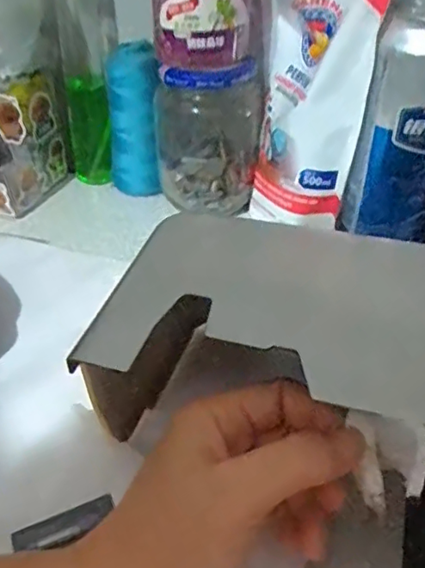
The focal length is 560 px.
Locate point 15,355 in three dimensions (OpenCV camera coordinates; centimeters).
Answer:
(-12.5, 4.5, 35.6)

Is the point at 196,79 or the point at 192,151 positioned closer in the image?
the point at 196,79

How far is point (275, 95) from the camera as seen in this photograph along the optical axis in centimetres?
40.8

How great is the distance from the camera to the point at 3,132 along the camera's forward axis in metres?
0.45

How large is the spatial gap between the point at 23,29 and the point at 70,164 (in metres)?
0.13

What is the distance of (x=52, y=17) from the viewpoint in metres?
0.46

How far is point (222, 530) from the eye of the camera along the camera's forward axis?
8.41 inches

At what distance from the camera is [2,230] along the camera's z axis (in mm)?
462

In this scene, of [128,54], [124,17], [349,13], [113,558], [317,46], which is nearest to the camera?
[113,558]

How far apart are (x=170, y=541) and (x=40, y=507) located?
96mm

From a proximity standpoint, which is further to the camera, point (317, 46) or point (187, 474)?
point (317, 46)

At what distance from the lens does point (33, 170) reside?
1.590 ft

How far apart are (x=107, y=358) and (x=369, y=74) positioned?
239 mm

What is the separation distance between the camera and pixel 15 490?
0.927ft

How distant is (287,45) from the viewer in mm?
400

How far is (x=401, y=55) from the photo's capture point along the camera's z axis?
0.34m

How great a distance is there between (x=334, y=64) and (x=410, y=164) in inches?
3.31

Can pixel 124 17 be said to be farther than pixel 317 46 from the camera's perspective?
Yes

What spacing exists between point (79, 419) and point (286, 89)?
0.26 metres

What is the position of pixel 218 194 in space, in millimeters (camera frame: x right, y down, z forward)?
(5, -71, 452)

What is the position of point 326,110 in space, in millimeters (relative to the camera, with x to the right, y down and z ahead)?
(74, -112, 369)

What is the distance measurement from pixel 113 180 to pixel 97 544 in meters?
0.35

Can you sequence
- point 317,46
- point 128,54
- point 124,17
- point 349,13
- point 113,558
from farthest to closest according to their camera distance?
point 124,17
point 128,54
point 317,46
point 349,13
point 113,558
